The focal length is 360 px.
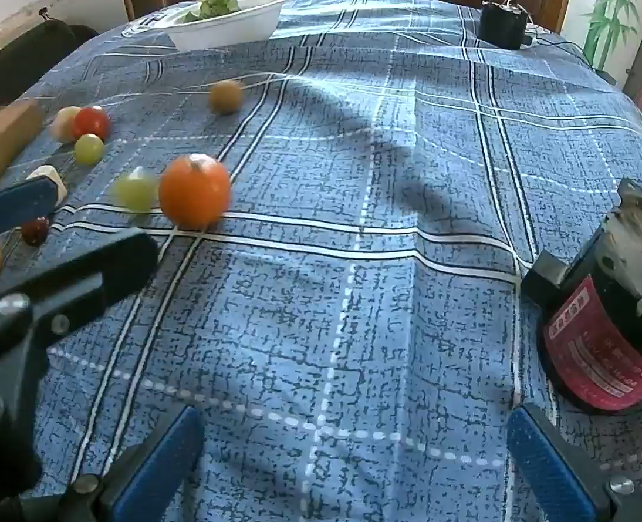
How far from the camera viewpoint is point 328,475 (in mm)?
92

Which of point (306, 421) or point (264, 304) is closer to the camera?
point (306, 421)

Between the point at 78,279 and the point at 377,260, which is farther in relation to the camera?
the point at 377,260

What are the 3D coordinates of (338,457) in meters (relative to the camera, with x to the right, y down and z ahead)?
(0.004, 0.058, 0.096)

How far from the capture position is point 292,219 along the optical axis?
15.9 cm

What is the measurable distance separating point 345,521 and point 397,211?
0.407 ft

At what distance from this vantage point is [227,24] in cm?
27.9

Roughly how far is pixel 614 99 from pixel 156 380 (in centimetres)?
37.4

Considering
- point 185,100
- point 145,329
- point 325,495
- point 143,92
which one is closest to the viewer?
point 325,495

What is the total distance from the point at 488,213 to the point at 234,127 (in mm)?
160

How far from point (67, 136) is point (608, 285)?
35.4 centimetres

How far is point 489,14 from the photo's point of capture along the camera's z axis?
31.8 cm

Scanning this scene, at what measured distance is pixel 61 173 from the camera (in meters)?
0.219

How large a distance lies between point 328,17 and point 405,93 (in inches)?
10.08

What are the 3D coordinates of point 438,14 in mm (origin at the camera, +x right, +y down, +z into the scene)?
(147, -342, 391)

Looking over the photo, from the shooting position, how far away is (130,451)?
0.236ft

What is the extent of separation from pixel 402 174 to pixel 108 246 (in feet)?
0.439

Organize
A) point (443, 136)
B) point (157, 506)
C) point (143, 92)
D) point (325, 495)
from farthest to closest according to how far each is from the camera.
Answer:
point (143, 92) > point (443, 136) > point (325, 495) > point (157, 506)

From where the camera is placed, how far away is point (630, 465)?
7.2 centimetres

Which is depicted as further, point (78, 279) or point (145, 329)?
point (145, 329)

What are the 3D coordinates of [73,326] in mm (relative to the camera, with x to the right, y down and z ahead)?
(-58, 13, 68)

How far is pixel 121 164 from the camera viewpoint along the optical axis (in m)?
0.206

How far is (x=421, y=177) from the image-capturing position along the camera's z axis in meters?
0.167
